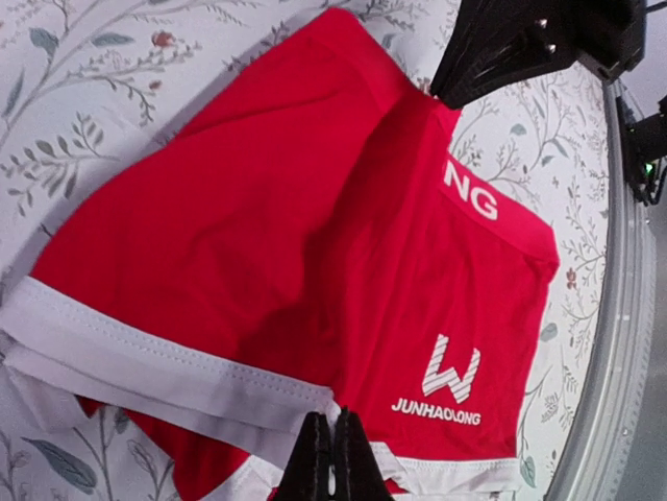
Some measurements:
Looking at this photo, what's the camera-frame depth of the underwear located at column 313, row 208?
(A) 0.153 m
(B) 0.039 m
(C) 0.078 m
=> (A)
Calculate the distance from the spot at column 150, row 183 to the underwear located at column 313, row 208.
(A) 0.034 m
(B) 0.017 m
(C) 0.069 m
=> (C)
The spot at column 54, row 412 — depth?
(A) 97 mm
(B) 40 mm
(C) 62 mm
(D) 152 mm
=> (A)
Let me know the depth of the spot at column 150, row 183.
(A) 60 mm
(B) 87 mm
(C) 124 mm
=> (C)
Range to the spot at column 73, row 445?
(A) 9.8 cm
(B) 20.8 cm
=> (A)
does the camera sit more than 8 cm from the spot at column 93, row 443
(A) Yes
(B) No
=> (A)
